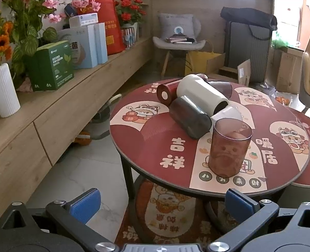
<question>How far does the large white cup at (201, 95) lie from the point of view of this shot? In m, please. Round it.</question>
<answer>0.48 m</answer>
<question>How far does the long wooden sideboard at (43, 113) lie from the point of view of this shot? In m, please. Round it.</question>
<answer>0.63 m</answer>
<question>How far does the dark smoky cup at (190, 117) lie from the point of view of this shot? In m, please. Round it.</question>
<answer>0.40 m</answer>
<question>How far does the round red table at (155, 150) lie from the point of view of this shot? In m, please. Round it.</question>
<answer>0.40 m</answer>
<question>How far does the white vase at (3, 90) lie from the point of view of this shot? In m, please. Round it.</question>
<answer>0.53 m</answer>
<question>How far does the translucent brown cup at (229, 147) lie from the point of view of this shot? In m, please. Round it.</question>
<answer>0.29 m</answer>
